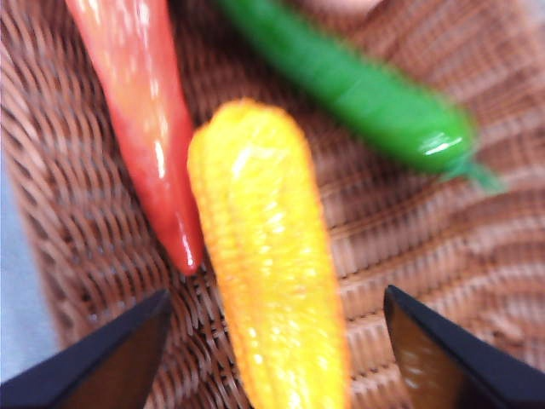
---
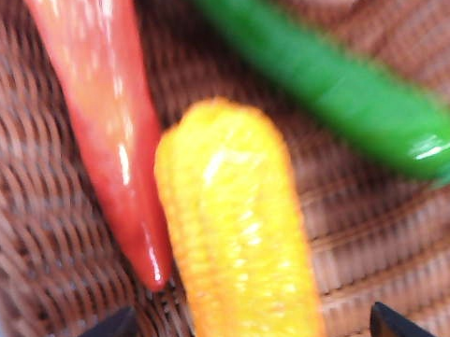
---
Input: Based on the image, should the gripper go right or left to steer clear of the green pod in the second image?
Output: Left
